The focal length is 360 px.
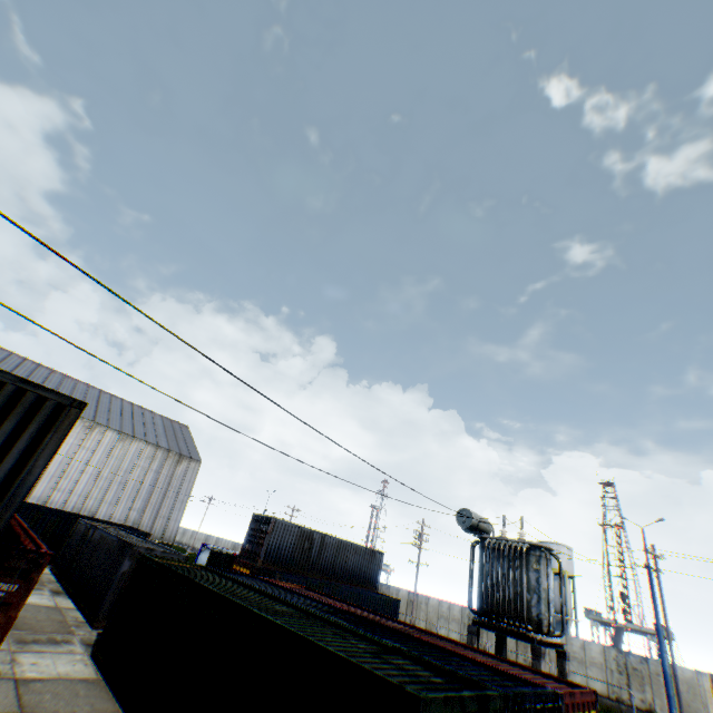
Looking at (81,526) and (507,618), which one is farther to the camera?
(81,526)

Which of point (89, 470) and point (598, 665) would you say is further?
point (89, 470)

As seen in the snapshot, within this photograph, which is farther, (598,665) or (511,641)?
(511,641)

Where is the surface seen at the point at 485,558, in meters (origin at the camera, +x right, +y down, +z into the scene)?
(4.86, 7.64, 13.48)

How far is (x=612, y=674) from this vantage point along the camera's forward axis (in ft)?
79.9

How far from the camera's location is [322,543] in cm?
2684

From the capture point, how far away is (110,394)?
49688 mm

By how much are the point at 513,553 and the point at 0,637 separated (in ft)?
46.8

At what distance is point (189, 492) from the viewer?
143 feet

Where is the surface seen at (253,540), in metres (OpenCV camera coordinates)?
(-7.09, 12.69, 24.53)

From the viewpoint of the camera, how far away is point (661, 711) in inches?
874

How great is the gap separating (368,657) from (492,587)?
29.0 feet

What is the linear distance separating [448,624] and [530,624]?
26035mm

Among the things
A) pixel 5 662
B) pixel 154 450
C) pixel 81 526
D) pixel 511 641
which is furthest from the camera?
pixel 154 450

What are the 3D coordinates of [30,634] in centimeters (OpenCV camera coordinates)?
(-1088, 928, 1190)

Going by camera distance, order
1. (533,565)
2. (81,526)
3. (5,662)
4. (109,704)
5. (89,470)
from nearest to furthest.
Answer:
(109,704) → (5,662) → (533,565) → (81,526) → (89,470)

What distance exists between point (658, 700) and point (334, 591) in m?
21.4

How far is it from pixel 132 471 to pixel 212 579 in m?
35.2

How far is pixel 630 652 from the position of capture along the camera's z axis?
24.3 meters

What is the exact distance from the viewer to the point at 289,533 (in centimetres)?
2506

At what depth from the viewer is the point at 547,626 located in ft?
39.1

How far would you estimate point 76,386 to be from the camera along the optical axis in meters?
45.5

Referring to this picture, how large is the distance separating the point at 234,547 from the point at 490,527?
58209mm
